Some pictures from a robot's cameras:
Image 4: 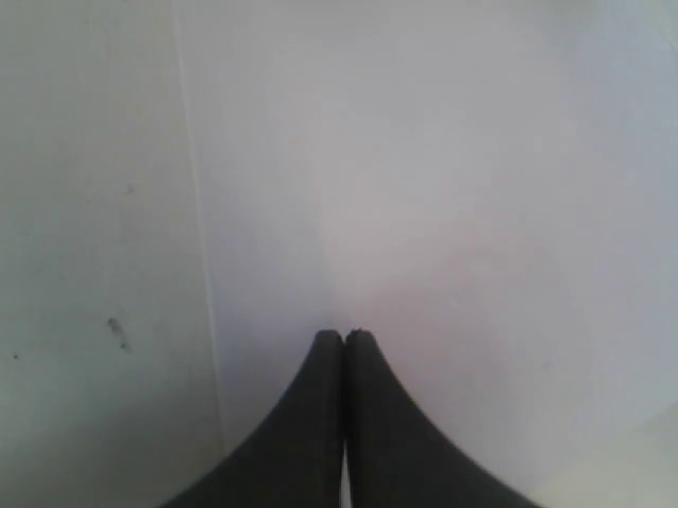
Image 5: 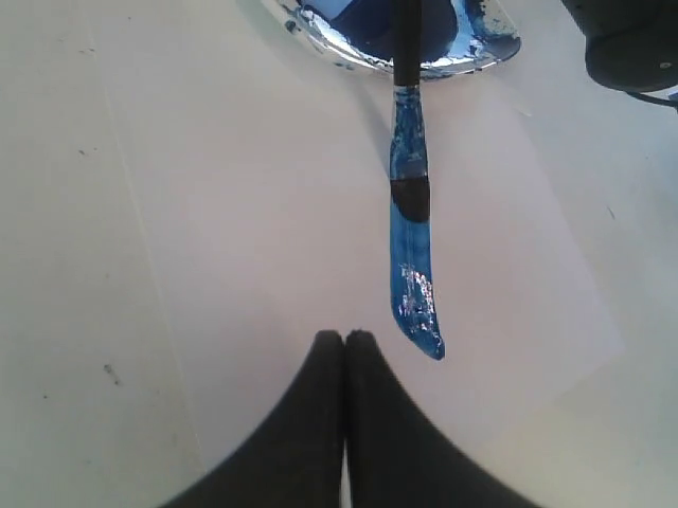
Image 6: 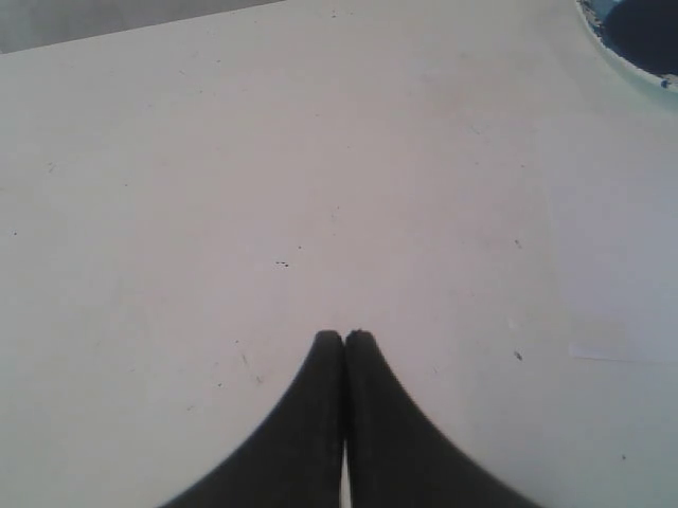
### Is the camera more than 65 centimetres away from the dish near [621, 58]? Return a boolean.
False

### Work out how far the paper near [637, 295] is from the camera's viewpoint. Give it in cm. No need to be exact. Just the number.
27

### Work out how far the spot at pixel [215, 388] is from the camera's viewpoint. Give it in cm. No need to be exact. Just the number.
27

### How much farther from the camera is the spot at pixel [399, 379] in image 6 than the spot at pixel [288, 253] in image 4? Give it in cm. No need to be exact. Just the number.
13

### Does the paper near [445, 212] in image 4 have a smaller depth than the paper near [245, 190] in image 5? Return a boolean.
True

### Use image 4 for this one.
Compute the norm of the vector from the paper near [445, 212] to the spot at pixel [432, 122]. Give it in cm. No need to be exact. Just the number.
3

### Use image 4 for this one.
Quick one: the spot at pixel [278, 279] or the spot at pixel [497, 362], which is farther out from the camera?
spot at pixel [497, 362]

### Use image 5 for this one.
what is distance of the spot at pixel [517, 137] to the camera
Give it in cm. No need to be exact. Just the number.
37

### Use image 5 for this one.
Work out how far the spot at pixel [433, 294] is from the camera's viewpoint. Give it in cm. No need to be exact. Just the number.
25

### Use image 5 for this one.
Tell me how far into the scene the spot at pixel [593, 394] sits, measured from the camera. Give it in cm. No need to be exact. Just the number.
29

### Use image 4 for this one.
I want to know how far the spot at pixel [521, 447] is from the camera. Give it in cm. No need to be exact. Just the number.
17

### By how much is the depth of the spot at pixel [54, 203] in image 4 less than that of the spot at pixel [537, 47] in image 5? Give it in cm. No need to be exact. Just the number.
37

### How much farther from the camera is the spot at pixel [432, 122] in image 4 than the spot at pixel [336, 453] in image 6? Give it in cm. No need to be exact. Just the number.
10

